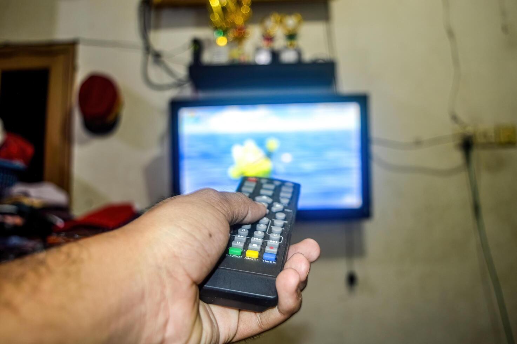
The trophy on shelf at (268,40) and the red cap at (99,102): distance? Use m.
0.7

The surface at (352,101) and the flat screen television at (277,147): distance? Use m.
0.3

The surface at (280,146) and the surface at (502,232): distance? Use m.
1.0

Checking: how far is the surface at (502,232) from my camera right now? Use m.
1.4

